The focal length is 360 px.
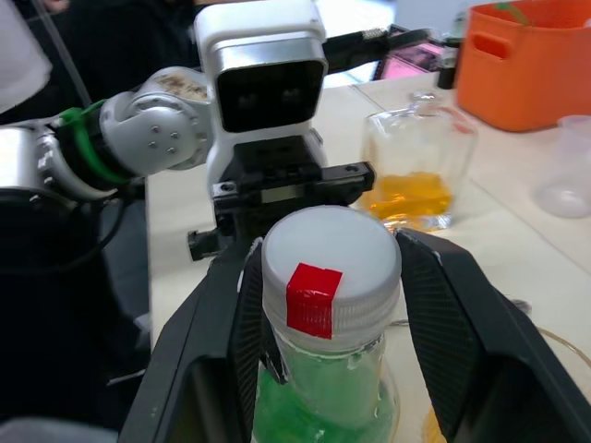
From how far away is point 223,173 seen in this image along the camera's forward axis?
0.580 ft

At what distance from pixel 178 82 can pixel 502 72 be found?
1.558 feet

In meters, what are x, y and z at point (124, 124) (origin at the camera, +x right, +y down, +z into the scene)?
(-0.106, -0.059, 0.223)

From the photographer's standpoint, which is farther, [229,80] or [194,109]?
[194,109]

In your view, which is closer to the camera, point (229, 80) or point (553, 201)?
point (229, 80)

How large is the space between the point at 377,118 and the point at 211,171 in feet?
0.69

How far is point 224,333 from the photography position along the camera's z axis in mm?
61

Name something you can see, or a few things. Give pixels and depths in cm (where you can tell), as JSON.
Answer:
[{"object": "white cap", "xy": [330, 262], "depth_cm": 8.7}, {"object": "square bottle", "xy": [417, 169]}]

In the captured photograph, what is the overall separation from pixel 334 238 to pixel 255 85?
6.7 cm

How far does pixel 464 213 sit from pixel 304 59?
352 mm

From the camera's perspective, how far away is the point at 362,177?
167 mm

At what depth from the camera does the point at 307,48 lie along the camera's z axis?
123 mm

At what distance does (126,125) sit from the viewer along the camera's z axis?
0.22 m

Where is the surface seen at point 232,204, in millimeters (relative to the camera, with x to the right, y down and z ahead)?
(-26, -6, 153)

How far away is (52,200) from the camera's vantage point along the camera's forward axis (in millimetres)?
250

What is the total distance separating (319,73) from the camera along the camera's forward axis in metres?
0.13

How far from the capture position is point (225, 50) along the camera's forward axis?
118mm

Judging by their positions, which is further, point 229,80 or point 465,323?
point 229,80
